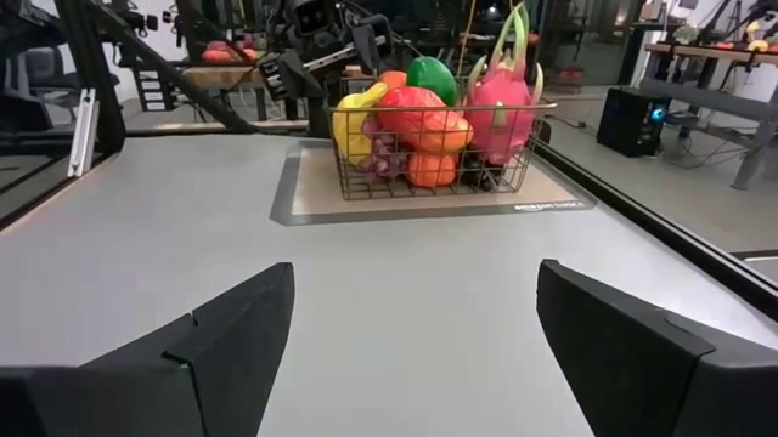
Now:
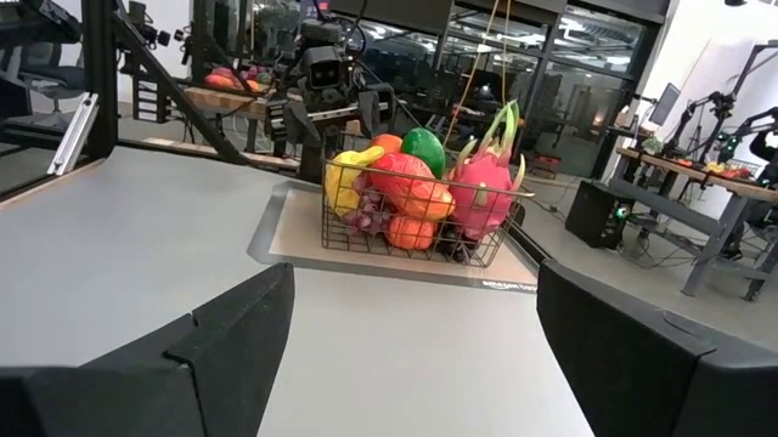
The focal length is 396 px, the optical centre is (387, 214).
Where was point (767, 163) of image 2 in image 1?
out of view
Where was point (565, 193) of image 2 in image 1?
[593, 105]
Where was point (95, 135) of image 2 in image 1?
[102, 130]
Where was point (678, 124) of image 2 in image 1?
[719, 4]
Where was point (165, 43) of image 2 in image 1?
[155, 27]
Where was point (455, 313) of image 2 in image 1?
[489, 243]
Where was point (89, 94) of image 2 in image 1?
[86, 90]
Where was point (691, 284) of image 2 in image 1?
[742, 177]
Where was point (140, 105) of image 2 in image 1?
[146, 96]
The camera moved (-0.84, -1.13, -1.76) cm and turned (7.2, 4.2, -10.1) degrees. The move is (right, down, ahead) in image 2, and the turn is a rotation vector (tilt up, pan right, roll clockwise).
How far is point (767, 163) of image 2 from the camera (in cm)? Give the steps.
In image 1: out of view, so can't triangulate
Depth by eye ≈ 274.4 cm
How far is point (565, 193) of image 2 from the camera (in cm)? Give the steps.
In image 1: (593, 105)
Lens distortion: small
Corrected for the turn = (593, 105) rotated by (-7.2, -4.2, 10.1) degrees = (564, 193)
Shift in x = 564 - 565 = -1 px, too small to triangulate
Depth by eye ≈ 462.8 cm
